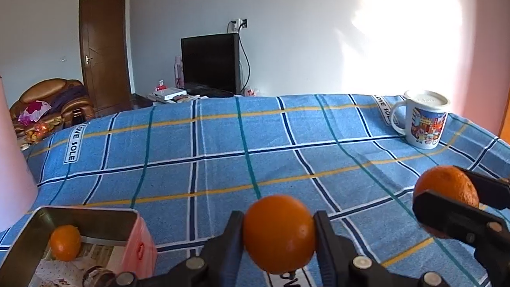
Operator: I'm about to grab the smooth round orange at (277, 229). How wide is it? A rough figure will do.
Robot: about 3 centimetres
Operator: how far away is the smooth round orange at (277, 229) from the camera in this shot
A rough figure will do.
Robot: about 10 centimetres
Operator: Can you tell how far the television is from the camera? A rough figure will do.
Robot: about 165 centimetres
